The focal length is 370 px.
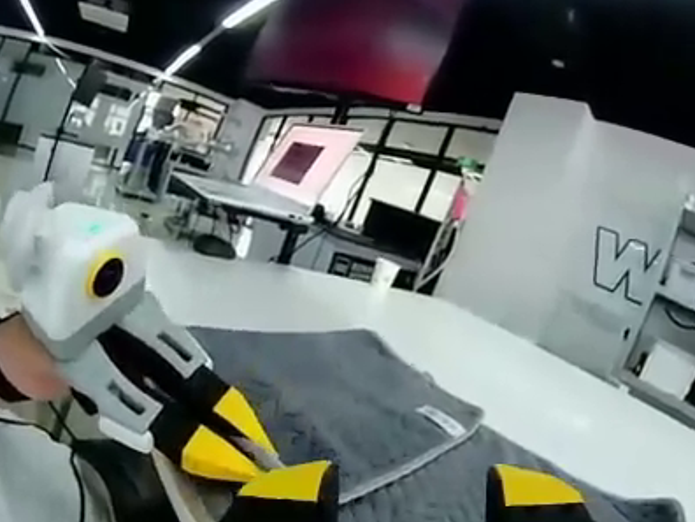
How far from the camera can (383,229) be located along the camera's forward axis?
3.73 m

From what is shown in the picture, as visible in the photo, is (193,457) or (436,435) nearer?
(193,457)

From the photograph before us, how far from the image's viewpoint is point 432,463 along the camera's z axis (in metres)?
0.27

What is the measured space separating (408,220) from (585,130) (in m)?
1.86

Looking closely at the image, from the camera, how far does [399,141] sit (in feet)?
14.91

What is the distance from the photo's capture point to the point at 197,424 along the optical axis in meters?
0.18

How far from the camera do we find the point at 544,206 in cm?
255.2

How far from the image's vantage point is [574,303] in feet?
7.75

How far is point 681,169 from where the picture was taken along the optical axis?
191.8cm

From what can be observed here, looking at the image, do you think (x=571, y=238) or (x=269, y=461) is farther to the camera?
(x=571, y=238)

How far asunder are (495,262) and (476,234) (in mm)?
293

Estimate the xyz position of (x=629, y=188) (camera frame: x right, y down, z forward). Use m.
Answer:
(2.152, -0.631, 2.234)

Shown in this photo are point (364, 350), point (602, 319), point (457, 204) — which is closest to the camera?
point (364, 350)

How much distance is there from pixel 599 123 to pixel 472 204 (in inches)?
54.22

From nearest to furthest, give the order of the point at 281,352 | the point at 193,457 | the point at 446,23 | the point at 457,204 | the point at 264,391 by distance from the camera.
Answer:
the point at 193,457 → the point at 264,391 → the point at 281,352 → the point at 446,23 → the point at 457,204

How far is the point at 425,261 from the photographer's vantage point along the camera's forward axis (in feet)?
9.88

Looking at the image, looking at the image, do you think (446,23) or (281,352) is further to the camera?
(446,23)

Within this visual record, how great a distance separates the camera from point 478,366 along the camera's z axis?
0.62 meters

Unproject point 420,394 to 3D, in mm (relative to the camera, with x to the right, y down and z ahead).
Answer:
(80, 150, 391)

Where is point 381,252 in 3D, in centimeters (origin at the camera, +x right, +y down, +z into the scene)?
(26.2, -6.7, 283.0)

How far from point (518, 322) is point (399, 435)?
2.60m

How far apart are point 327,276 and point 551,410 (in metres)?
0.62

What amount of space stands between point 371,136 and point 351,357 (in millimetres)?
4782
